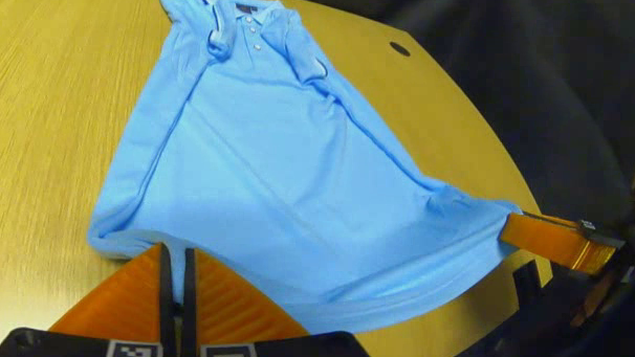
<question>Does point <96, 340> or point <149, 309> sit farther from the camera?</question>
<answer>point <149, 309></answer>
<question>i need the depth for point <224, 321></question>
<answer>9.5 cm</answer>
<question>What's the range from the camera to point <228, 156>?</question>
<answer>26.0 cm</answer>
